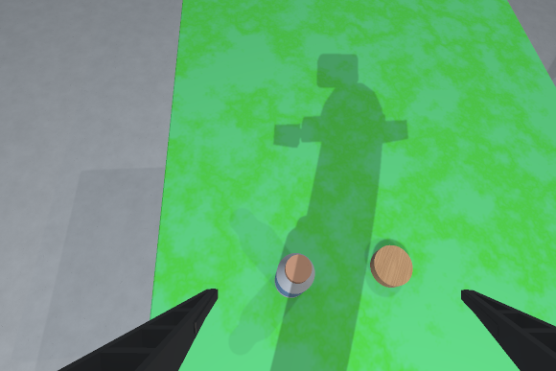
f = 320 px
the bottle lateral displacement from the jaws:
3.1 centimeters left.
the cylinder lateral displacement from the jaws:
10.2 centimeters right.
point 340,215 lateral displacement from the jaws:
3.3 centimeters right.
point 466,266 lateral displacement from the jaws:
22.5 centimeters right.
